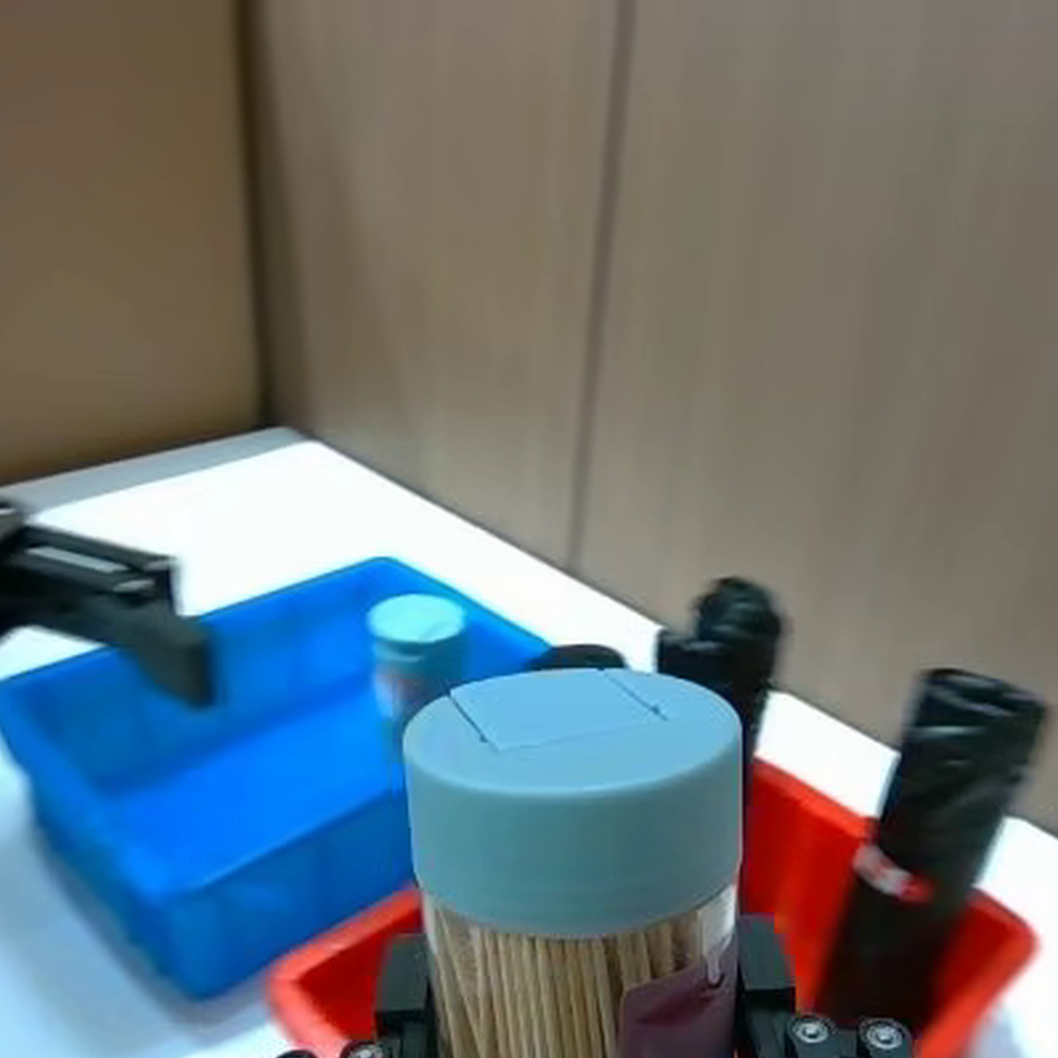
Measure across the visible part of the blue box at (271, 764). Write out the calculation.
Actual size ~ 24.8 cm
Edges: (62, 858), (543, 642)
Size in the image = sqrt((543 - 62)**2 + (858 - 642)**2) = 527 px
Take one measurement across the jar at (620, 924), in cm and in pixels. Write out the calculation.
Actual size ~ 4.1 cm
Edges: (427, 942), (736, 914)
Size in the image = sqrt((736 - 427)**2 + (942 - 914)**2) = 310 px
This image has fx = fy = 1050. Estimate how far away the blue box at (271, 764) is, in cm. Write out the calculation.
Distance = focal length * actual size / size in the image = 1050 * 24.8 / 527 = 49.4 cm
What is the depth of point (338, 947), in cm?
36.2
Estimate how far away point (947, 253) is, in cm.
50.3
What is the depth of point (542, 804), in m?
0.121
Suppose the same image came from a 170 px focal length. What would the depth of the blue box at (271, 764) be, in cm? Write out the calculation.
Distance = focal length * actual size / size in the image = 170 * 24.8 / 527 = 8.0 cm
